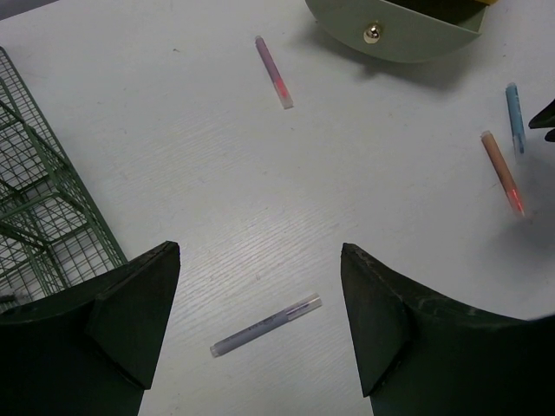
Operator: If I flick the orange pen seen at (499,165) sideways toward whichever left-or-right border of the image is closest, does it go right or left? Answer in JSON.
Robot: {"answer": "right"}
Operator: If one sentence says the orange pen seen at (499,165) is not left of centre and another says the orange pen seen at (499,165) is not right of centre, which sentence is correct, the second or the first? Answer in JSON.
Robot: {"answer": "the first"}
